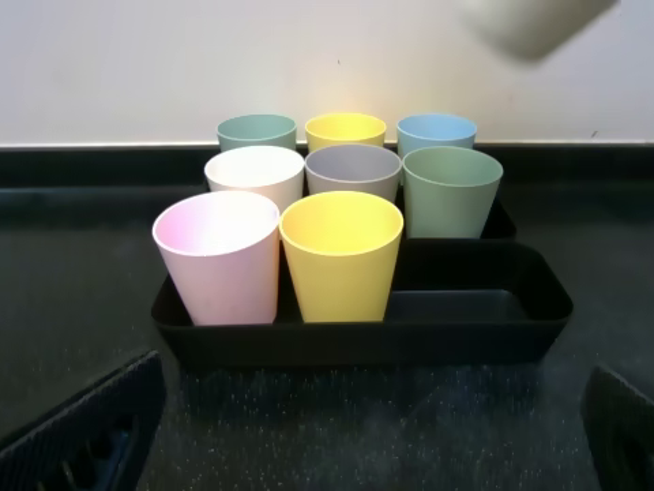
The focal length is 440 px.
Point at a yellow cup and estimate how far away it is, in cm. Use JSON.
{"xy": [339, 224], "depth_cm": 30.5}
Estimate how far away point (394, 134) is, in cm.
48.0
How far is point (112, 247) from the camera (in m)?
0.40
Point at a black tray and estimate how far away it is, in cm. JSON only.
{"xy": [478, 308], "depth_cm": 33.2}
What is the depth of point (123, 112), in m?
0.46
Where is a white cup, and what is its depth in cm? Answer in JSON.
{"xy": [258, 169], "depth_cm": 35.3}
